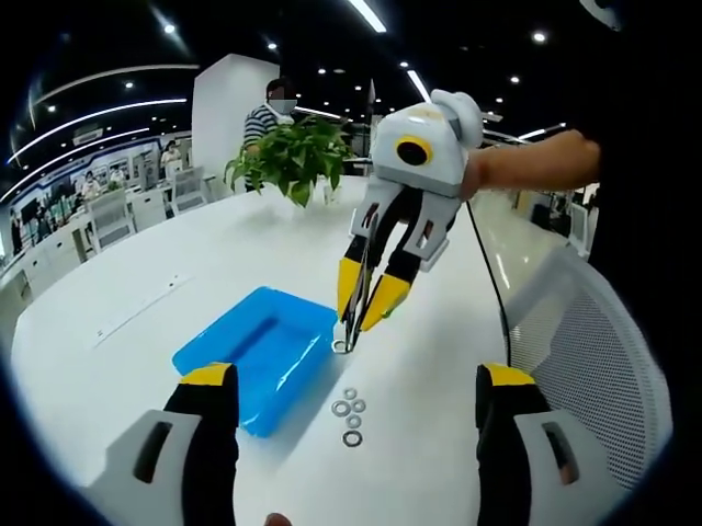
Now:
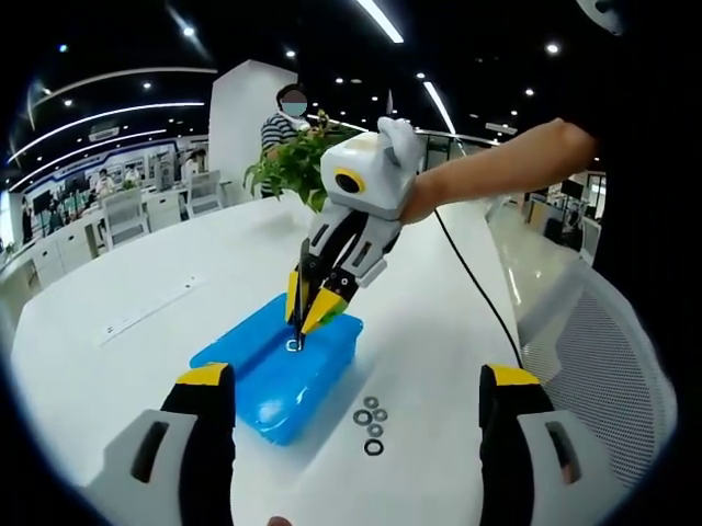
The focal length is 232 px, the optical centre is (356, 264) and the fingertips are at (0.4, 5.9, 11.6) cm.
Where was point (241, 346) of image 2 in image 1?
[222, 341]
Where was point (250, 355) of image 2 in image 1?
[232, 349]
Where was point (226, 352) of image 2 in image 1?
[208, 347]
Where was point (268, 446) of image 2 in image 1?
[249, 438]
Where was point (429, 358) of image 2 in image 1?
[410, 348]
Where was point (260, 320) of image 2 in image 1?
[239, 314]
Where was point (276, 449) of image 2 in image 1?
[257, 441]
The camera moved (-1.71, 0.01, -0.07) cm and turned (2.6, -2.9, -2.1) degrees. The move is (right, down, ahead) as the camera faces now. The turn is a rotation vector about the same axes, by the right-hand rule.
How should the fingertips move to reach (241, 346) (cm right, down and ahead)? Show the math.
In image 1: (222, 341)
Lens distortion: too large to triangulate
Depth by eye ~ 23.8 cm
Right of the camera ~ -13.5 cm
Down from the camera ~ 9.7 cm
From the fingertips = (right, down, depth) - fingertips = (-13.5, 9.7, 23.8) - (0.4, 5.9, 11.6) = (-13.9, 3.8, 12.2) cm
Between the fingers? no
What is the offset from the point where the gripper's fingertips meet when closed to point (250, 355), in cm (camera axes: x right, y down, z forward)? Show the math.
In image 1: (232, 349)
Lens distortion: too large to triangulate
Depth by eye ~ 25.0 cm
Right of the camera ~ -13.1 cm
Down from the camera ~ 11.3 cm
From the fingertips = (right, down, depth) - fingertips = (-13.1, 11.3, 25.0) - (0.4, 5.9, 11.6) = (-13.5, 5.4, 13.4) cm
Between the fingers? no
